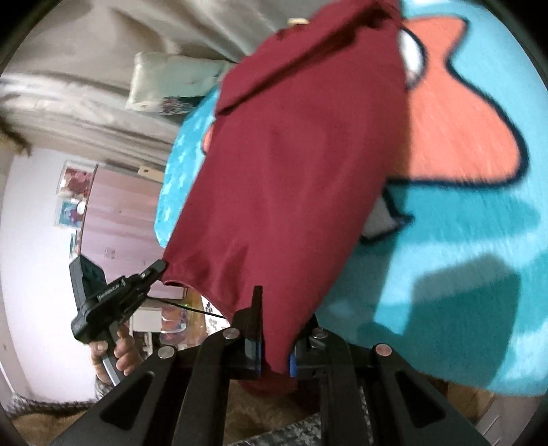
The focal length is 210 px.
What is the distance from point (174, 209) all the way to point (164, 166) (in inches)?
48.53

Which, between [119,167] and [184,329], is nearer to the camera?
[119,167]

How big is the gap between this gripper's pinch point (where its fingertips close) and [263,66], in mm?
262

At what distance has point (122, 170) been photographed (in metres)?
1.57

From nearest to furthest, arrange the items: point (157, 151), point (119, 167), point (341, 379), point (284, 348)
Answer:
1. point (341, 379)
2. point (284, 348)
3. point (157, 151)
4. point (119, 167)

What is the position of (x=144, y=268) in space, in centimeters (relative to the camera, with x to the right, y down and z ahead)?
(-127.6, 32.8, 183.4)

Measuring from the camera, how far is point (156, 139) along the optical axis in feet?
3.49

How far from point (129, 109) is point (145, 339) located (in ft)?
7.23

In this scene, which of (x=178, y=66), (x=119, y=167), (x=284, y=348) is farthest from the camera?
(x=119, y=167)

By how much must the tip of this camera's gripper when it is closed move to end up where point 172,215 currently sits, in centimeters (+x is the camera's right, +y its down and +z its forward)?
(-24.9, -8.7, 36.0)

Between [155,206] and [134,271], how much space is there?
68.9 centimetres

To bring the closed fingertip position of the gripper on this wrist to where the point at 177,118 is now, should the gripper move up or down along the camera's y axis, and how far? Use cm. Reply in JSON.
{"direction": "up", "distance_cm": 51.9}

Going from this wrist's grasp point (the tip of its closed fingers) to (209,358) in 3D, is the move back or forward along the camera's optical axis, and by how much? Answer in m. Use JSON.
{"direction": "back", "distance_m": 0.066}

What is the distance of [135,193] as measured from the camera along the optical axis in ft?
5.56

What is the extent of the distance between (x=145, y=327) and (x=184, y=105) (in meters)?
2.10

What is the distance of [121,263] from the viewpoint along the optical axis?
1679 millimetres

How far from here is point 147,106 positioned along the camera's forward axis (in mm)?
528

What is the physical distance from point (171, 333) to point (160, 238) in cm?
191.1

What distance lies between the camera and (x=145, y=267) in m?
1.84

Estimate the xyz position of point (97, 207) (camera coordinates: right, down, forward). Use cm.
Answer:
(-161.1, -26.2, 146.3)

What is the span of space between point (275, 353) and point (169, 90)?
2.200ft

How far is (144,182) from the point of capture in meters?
1.73

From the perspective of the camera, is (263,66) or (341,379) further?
(263,66)

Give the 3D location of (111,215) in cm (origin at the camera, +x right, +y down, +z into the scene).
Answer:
(-150.4, -18.7, 156.7)

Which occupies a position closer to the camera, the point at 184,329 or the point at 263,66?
the point at 263,66

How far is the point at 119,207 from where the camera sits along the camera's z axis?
1.61 metres

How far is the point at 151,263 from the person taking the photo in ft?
6.16
